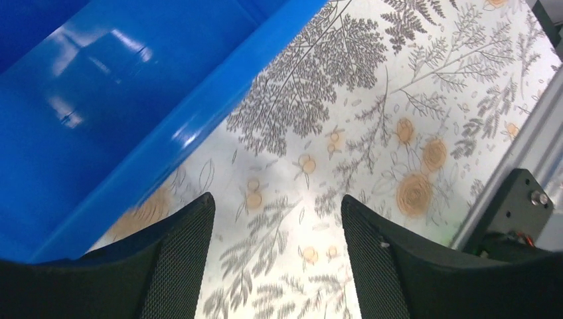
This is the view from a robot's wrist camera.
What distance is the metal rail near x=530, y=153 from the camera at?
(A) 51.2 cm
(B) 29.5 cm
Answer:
B
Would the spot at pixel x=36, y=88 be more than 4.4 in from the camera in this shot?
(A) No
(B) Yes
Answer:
B
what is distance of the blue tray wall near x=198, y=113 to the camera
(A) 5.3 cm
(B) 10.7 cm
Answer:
B
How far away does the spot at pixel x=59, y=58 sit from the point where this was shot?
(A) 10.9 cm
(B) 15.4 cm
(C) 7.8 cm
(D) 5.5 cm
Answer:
B
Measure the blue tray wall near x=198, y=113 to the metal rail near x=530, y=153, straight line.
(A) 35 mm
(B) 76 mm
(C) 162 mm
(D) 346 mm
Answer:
D
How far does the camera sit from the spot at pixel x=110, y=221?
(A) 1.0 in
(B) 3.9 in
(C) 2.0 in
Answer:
B
